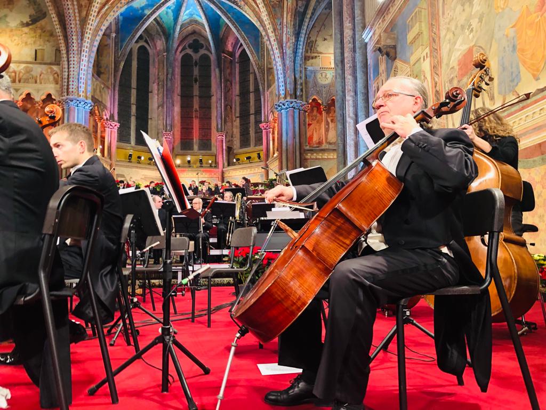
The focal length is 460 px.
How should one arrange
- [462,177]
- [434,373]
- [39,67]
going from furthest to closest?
[39,67]
[434,373]
[462,177]

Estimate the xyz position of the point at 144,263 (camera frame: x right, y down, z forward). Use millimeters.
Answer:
(-1653, 759, 5918)

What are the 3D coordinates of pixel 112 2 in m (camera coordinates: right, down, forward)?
(-6.59, -8.33, 18.89)

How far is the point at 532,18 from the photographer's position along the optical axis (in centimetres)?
464

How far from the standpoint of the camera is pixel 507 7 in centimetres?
498

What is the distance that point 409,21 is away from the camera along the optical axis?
24.0 ft

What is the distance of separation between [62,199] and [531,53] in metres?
4.77

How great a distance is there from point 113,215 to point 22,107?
16.8 metres

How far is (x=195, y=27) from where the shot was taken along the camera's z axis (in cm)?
2602

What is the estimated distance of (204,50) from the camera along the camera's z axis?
26.4 metres

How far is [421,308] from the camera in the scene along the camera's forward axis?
5.00 m

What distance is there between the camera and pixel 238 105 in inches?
999

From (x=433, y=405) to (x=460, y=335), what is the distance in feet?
1.13

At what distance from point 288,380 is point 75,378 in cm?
122

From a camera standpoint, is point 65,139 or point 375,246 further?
point 65,139

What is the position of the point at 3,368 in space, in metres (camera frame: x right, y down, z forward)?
(-1.67, 1.01, 2.85)

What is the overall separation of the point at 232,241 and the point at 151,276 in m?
3.80

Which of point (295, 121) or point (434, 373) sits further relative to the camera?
point (295, 121)

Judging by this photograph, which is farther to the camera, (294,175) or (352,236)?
(294,175)

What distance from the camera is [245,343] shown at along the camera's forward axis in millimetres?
3707

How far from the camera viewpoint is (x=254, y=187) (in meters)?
16.8

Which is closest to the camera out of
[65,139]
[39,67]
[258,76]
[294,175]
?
[65,139]

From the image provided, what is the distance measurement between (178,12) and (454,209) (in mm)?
25389
